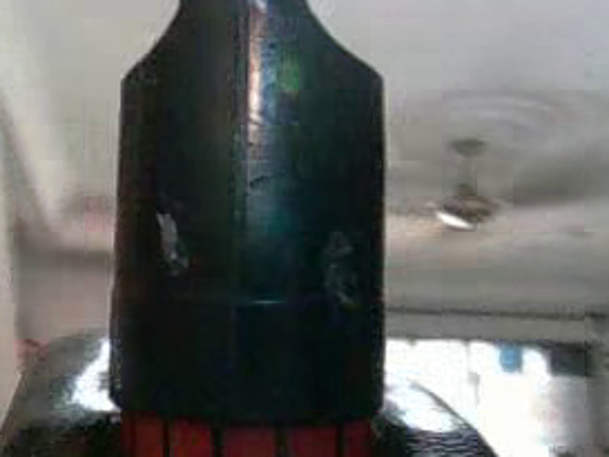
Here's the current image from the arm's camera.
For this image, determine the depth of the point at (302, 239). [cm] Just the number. 6.7
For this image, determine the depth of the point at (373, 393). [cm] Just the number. 7.1
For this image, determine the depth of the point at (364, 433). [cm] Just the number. 7.0
